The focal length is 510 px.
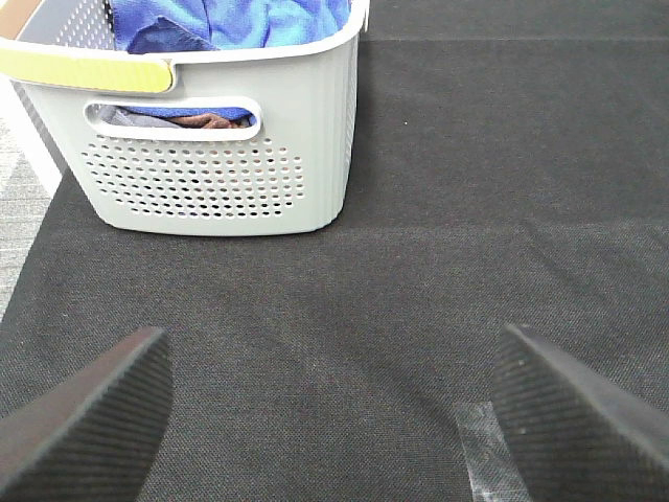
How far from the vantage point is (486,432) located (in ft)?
1.164

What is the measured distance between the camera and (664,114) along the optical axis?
579 millimetres

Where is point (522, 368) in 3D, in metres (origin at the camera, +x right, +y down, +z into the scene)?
(0.039, 0.029, 0.107)

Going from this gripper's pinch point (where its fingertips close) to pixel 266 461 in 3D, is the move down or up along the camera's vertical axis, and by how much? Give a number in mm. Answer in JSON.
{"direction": "down", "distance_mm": 123}

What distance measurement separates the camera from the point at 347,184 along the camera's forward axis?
51.3 cm

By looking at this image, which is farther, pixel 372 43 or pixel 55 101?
pixel 372 43

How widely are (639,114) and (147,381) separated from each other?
0.628 metres

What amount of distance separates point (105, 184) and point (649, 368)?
17.42 inches

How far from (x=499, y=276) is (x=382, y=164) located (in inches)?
6.61

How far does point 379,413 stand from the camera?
0.364 m

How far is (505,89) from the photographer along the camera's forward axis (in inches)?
24.23

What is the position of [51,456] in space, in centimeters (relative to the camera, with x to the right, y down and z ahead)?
(-3.8, 3.1, 7.1)

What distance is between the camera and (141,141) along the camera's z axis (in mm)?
377

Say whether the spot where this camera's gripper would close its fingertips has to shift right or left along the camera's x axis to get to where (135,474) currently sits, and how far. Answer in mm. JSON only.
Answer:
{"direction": "left", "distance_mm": 38}

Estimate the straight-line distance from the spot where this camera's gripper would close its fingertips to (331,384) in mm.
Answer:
271

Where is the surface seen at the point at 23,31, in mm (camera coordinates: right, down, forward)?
(-231, -147, 389)

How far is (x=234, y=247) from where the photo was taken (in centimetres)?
46.4

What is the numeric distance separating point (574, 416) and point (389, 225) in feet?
1.288

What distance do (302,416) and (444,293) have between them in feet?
0.504

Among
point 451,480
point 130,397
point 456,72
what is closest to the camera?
point 130,397

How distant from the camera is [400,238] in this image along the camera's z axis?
1.535ft

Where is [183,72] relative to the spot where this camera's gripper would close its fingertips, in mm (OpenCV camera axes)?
(-93, -129, 205)

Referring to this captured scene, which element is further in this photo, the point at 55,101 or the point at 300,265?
the point at 300,265

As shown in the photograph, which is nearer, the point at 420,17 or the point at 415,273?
the point at 415,273

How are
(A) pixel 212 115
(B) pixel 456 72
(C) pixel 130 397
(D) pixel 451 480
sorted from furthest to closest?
(B) pixel 456 72 > (A) pixel 212 115 > (D) pixel 451 480 > (C) pixel 130 397

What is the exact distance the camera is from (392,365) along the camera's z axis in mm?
388

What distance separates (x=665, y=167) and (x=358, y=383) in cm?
38.9
